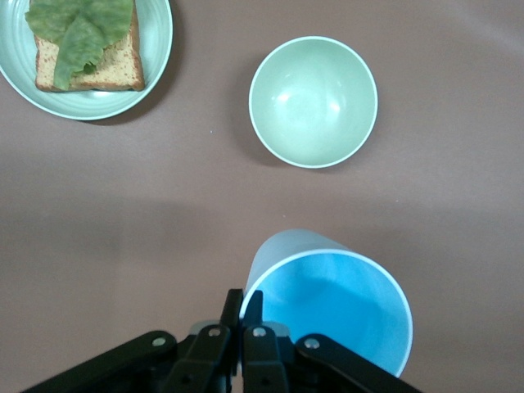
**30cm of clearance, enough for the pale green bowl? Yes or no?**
Yes

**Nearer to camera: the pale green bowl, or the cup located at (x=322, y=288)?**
The cup

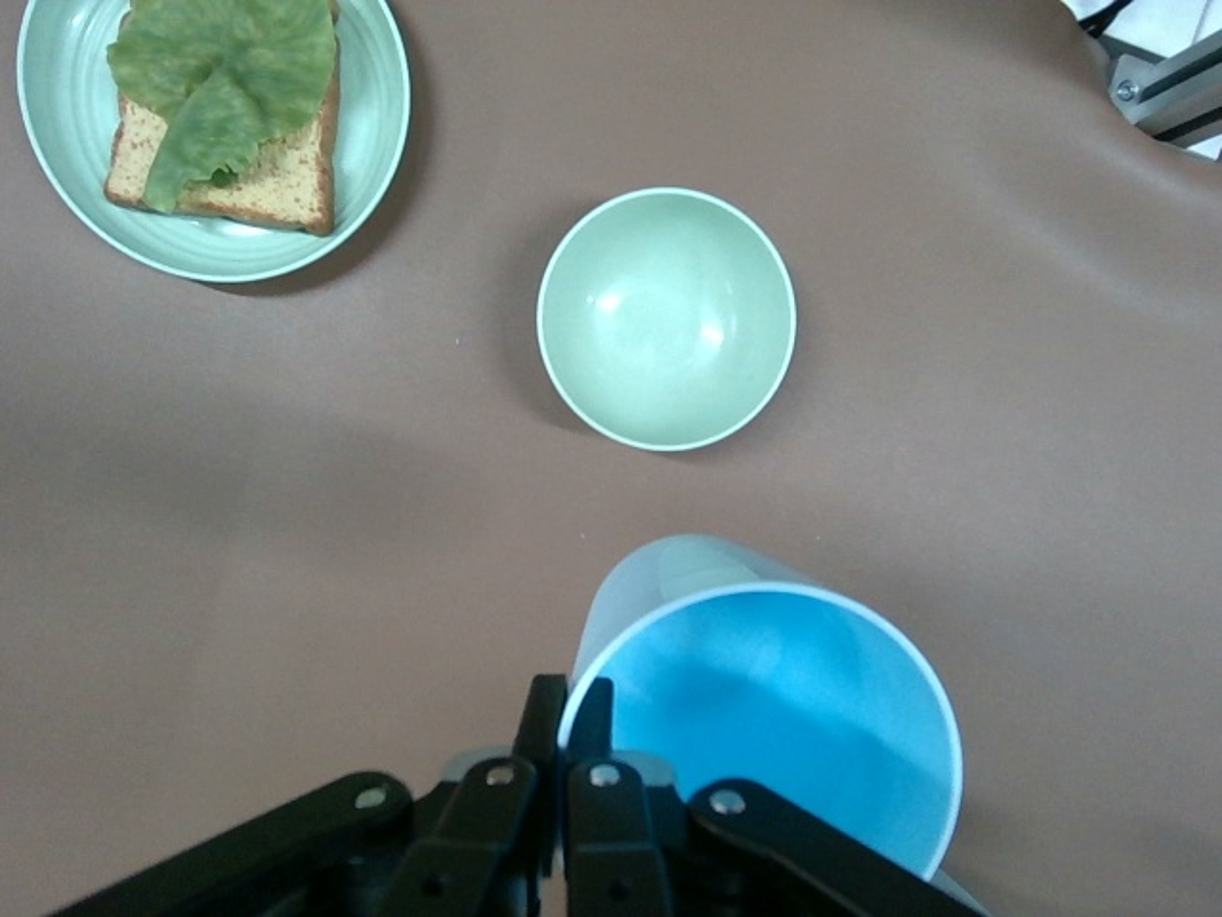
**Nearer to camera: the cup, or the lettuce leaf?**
The cup

